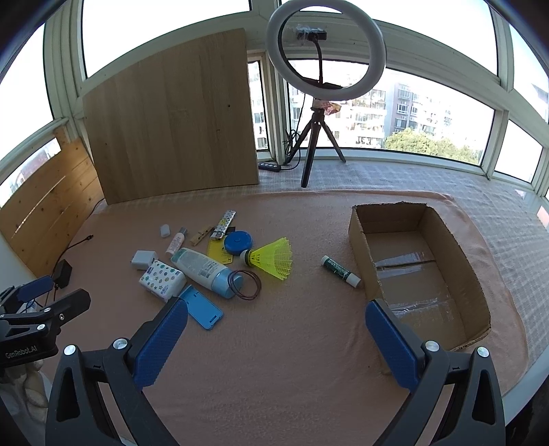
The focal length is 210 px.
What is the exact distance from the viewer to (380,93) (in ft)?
1.554

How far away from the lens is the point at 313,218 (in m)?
0.414

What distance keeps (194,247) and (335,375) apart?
32.6 cm

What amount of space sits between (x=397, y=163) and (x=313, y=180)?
318 millimetres

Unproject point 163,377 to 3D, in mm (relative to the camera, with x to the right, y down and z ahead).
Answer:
(-155, 192, 215)

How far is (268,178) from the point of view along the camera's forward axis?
1.779 feet

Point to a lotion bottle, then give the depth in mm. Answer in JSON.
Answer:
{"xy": [206, 271], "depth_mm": 308}

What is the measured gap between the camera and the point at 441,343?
0.667 feet

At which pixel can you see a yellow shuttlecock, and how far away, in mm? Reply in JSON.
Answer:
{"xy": [271, 257], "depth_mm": 292}

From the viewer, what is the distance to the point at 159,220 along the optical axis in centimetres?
46.3

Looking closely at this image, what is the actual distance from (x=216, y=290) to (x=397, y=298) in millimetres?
269

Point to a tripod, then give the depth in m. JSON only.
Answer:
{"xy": [314, 137], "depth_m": 0.458}

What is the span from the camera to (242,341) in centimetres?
25.6

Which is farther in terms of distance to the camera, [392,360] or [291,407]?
[291,407]

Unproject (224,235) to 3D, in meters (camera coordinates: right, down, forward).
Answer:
(-0.098, -0.006, 0.402)

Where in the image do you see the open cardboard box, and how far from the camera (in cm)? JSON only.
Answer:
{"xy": [360, 237], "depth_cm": 28.8}

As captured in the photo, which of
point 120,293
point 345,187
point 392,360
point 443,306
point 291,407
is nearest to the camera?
point 392,360

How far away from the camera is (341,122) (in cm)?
55.6

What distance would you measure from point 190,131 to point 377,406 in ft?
2.084

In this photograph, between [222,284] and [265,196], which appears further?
[265,196]

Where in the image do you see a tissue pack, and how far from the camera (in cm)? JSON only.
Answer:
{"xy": [162, 276], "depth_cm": 30.5}

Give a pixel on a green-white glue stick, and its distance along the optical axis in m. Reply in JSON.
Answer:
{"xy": [340, 271], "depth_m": 0.305}

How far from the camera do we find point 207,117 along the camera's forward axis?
1.401 feet
